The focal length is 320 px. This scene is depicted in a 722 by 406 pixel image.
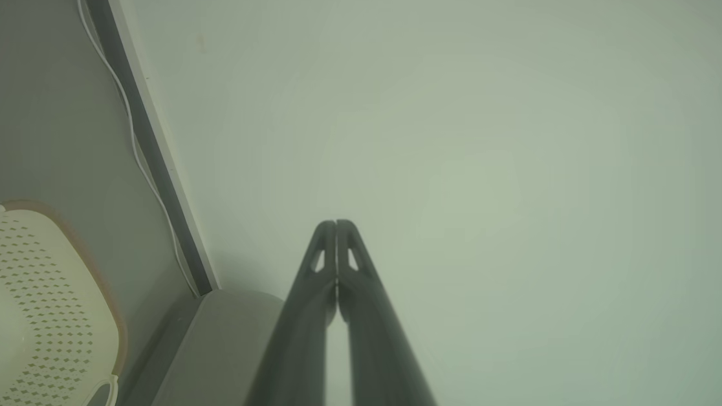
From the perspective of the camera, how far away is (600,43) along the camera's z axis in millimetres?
632

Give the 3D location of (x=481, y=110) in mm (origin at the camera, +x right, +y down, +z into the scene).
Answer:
(259, -201, 689)

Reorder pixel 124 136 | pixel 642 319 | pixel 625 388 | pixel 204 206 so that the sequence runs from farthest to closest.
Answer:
1. pixel 625 388
2. pixel 642 319
3. pixel 204 206
4. pixel 124 136

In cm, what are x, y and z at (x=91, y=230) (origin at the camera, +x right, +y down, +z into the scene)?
(-53.2, 5.4, 57.5)

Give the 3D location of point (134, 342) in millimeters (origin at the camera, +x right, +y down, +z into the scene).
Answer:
(-510, 317, 660)

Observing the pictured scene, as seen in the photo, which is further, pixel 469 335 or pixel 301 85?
pixel 469 335

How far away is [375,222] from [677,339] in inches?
39.52

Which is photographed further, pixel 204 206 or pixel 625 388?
pixel 625 388

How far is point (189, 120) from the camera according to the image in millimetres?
683

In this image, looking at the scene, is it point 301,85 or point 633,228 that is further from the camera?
point 633,228

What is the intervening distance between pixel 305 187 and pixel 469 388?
932 mm

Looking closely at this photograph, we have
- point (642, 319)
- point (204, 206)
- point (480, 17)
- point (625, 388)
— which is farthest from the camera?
point (625, 388)

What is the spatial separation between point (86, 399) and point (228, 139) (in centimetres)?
53.1

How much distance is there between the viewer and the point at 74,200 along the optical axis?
541mm

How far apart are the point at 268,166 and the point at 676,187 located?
38.76 inches

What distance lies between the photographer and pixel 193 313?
75.4 cm

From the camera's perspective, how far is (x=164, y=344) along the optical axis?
2.265ft

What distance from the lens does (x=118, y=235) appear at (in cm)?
64.7

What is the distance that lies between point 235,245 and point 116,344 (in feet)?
1.45

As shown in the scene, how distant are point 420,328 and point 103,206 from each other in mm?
910

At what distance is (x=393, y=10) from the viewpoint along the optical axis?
591 mm

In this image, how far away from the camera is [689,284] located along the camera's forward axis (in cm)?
86.4

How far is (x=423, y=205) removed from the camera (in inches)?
31.47
